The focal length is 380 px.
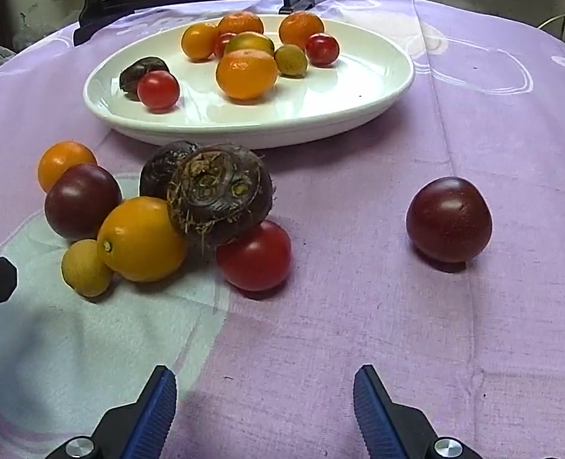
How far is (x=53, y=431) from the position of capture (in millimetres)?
114

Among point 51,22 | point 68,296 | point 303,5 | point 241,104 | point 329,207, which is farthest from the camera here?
point 51,22

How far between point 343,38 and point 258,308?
295 mm

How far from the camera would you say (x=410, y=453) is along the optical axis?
2.80 inches

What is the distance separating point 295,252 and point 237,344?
53mm

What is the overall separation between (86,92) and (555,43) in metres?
0.63

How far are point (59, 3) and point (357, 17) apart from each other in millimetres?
1356

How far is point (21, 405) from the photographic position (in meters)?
0.12

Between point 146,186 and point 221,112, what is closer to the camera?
point 146,186

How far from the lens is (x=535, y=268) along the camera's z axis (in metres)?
0.16

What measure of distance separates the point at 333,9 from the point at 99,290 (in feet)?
1.62

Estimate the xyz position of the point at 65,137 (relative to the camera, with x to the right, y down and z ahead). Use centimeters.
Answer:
(-17.4, -8.0, 27.1)

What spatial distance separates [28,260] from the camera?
0.590 ft

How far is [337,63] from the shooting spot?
1.065 feet

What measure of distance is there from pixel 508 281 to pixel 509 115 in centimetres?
17.9

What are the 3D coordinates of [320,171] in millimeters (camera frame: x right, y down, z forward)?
(22, -33, 220)

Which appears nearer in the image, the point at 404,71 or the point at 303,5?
the point at 404,71

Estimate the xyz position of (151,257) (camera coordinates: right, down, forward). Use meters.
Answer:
(-0.053, 0.010, 0.148)

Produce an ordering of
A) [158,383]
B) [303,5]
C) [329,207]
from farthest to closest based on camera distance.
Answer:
[303,5] → [329,207] → [158,383]

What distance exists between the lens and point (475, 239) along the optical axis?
151 millimetres

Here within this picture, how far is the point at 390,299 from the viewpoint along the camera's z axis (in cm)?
15.6

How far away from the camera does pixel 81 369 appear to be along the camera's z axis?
0.14 m

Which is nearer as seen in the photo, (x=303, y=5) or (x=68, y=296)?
(x=68, y=296)
